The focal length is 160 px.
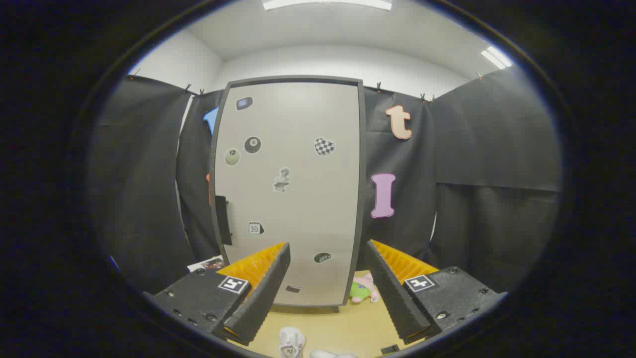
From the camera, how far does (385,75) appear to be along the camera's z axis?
2.965ft

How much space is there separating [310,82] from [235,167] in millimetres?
311

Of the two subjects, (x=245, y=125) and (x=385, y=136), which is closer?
(x=245, y=125)

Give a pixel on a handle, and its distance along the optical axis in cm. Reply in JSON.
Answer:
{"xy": [223, 220], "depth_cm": 35.3}

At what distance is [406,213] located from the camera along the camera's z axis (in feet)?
3.091

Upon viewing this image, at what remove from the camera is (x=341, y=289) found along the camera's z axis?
40.8 cm

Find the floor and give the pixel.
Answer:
(348,323)

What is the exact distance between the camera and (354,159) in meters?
0.366

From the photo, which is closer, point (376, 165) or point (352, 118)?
point (352, 118)

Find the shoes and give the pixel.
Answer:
[291, 343]

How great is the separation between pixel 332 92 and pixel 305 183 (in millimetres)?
273

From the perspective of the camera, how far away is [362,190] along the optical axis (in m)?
0.376

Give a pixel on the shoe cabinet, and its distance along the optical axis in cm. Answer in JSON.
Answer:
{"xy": [288, 194], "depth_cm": 35.9}

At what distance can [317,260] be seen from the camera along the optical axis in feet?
1.261

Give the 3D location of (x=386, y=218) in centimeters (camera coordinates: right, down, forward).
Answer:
(39.5, 23.6, 94.0)

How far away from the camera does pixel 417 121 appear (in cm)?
90.7

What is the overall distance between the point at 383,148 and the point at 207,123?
3.923 ft

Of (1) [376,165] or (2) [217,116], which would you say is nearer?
(2) [217,116]

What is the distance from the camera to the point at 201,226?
32.26 inches

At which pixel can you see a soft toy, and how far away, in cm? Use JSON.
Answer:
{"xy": [364, 291], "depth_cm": 56.0}

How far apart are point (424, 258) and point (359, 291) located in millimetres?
728

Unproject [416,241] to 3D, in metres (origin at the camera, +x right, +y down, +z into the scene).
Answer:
(0.666, 0.461, 0.958)
